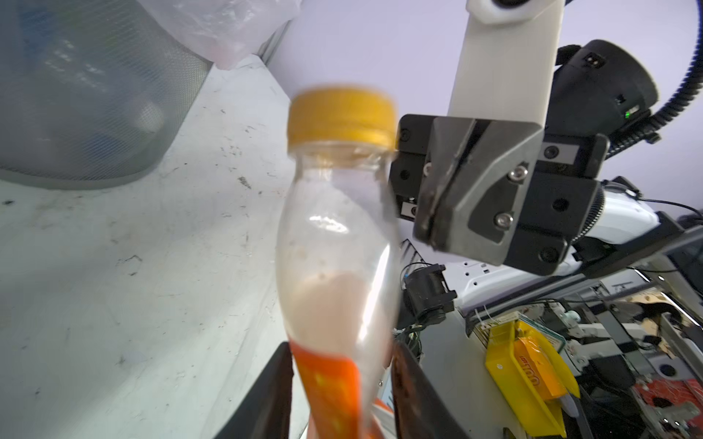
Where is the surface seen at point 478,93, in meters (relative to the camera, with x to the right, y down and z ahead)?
(0.065, -0.056, 0.120)

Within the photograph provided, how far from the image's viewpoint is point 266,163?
0.519m

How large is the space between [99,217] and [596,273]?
0.637 meters

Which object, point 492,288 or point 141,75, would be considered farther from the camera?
point 492,288

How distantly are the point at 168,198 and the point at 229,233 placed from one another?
0.089 metres

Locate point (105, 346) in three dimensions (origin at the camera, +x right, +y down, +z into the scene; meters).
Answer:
(-0.218, 0.112, 0.225)

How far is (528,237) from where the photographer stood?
0.433 ft

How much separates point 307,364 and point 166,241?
1.007ft

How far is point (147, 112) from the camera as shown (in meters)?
0.243

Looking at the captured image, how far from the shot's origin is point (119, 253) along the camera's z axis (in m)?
0.268

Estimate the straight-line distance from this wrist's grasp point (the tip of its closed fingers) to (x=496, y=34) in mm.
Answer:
150

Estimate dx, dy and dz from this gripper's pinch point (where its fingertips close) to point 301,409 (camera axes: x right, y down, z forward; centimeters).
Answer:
(-5.4, 17.8, 21.7)

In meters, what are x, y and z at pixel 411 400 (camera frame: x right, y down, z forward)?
(0.019, 0.048, 0.069)

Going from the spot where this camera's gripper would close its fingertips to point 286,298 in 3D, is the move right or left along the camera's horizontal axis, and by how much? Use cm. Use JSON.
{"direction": "left", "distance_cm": 1.9}

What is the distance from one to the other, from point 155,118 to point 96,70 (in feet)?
0.232

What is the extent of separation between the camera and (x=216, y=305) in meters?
0.308

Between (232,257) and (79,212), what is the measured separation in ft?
0.538

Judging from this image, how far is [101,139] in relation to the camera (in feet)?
0.785

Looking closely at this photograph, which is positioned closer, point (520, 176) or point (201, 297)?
point (520, 176)

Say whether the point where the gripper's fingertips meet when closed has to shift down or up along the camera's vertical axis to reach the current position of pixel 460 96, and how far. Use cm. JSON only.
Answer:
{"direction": "up", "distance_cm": 10.7}

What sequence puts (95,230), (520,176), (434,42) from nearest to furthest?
1. (520,176)
2. (95,230)
3. (434,42)

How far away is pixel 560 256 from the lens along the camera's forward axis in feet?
0.413

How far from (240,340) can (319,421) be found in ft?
0.871

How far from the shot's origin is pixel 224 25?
192 mm

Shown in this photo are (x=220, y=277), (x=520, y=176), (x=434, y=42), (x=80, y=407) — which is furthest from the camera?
(x=434, y=42)

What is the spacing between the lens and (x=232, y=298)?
1.064 feet

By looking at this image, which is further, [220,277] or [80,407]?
[220,277]
